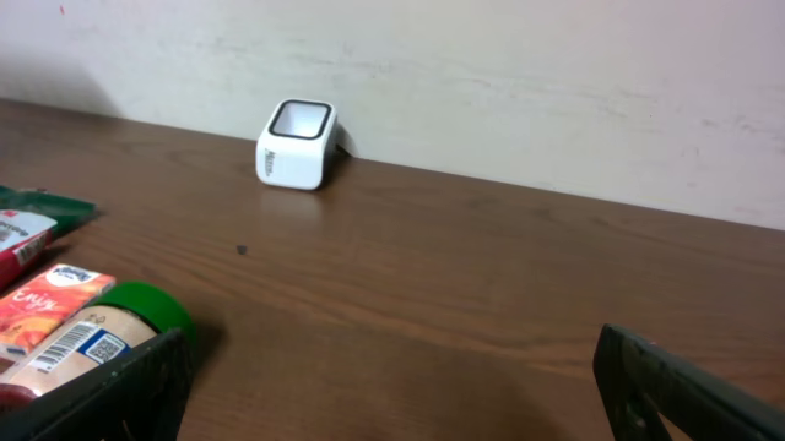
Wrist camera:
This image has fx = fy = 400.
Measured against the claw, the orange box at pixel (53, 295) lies left.
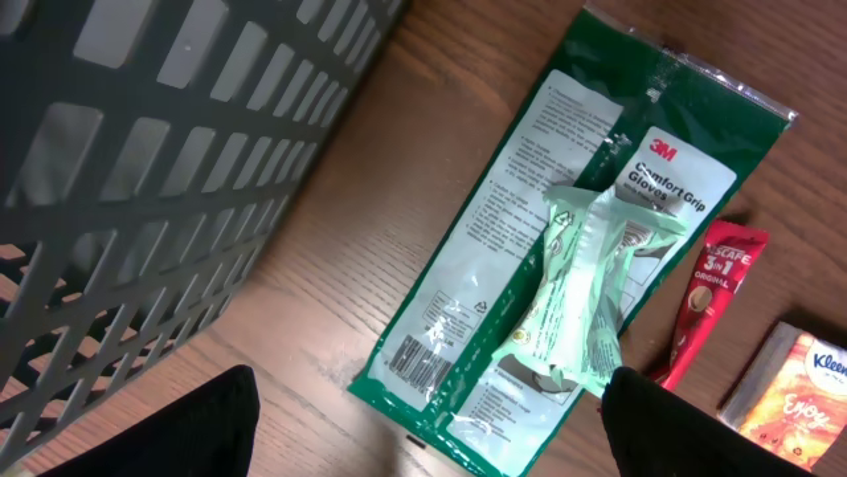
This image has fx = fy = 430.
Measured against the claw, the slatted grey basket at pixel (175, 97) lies left.
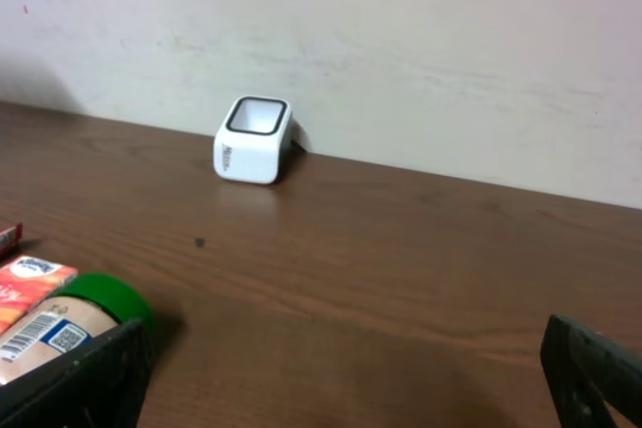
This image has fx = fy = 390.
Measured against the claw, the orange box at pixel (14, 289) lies left.
